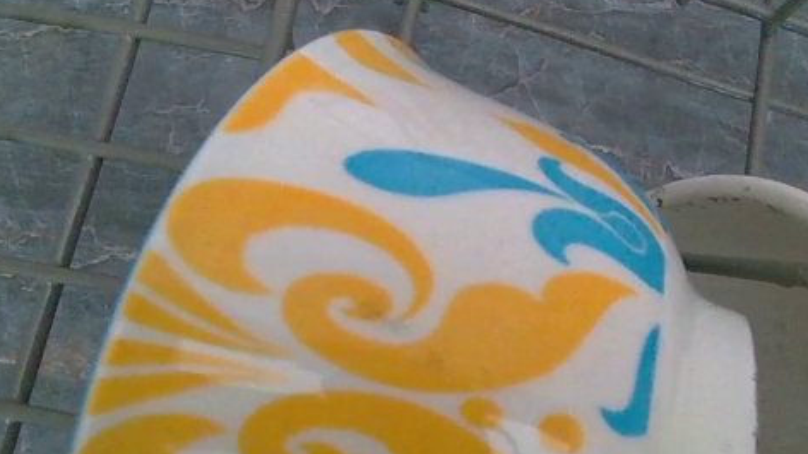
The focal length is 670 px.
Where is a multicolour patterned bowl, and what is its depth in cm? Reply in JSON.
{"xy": [396, 381], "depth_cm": 5.8}
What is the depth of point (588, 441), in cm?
6.0
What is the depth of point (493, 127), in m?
0.077
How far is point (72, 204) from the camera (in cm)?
14.6
